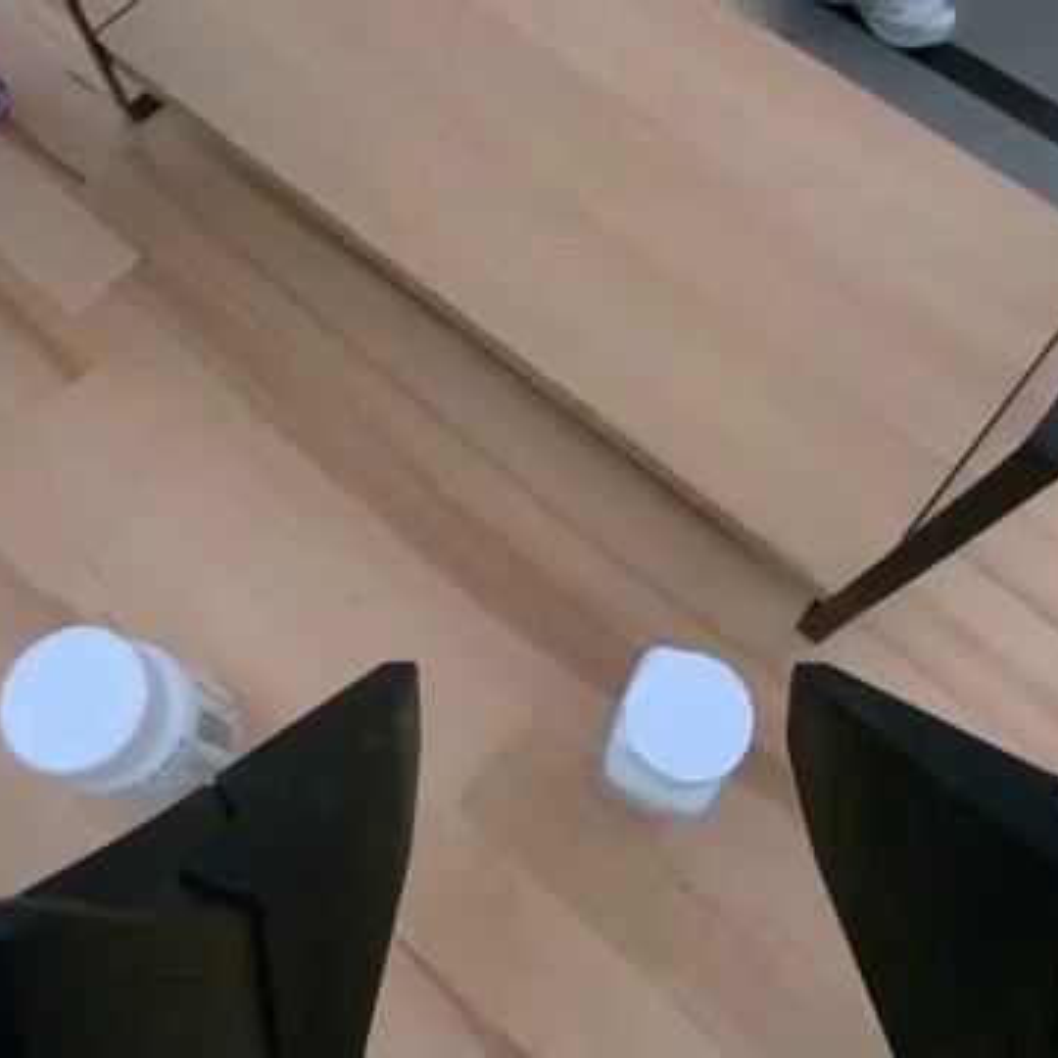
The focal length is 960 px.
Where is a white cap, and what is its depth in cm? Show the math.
Pixel: (686, 709)
Opposite edges: (624, 696), (752, 739)
Size in the image = sqrt((752 - 624)^2 + (739 - 696)^2) = 135 px
Actual size: about 4.0 cm
Distance = focal length * actual size / size in the image = 960 * 4.0 / 135 = 28.4 cm
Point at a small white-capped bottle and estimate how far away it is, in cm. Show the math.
Pixel: (116, 721)
Opposite edges: (98, 792), (146, 641)
Size in the image = sqrt((146 - 98)^2 + (792 - 641)^2) = 158 px
Actual size: about 4.6 cm
Distance = focal length * actual size / size in the image = 960 * 4.6 / 158 = 27.9 cm
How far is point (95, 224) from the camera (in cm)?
44.2
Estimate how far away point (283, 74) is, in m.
0.414
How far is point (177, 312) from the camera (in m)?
0.426
